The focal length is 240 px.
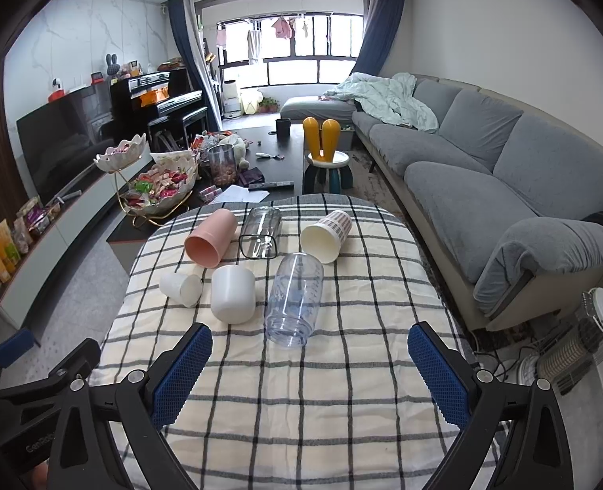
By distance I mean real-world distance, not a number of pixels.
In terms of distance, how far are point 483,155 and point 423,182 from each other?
70.8 centimetres

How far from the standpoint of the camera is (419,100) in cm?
184.4

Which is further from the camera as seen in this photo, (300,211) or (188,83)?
(188,83)

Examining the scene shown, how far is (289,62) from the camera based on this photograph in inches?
144.61

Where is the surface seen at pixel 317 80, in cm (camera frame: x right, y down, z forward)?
(27.2, -319.1, 394.7)

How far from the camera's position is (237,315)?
32.0cm

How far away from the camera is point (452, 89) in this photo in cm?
147.2

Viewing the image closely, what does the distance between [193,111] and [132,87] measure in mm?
919

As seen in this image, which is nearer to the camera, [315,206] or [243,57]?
[315,206]

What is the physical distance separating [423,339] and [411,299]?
0.303m

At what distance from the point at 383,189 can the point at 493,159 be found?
81.6cm

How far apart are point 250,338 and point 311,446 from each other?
170mm

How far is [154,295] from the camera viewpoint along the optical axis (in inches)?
14.89

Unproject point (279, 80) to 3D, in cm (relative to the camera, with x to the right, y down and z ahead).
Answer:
(-44.7, -316.7, 391.5)

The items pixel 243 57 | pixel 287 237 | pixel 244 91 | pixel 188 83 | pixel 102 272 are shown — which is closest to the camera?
pixel 287 237

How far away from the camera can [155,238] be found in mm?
504

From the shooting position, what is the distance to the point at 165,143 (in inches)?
80.84

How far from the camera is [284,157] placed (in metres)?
1.071

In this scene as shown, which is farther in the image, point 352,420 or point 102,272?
point 102,272

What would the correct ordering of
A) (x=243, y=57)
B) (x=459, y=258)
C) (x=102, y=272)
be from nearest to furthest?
(x=459, y=258)
(x=102, y=272)
(x=243, y=57)

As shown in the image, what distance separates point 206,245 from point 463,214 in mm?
772

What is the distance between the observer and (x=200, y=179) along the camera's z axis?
908 millimetres

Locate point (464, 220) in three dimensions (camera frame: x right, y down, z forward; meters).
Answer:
(0.534, -0.085, 0.670)
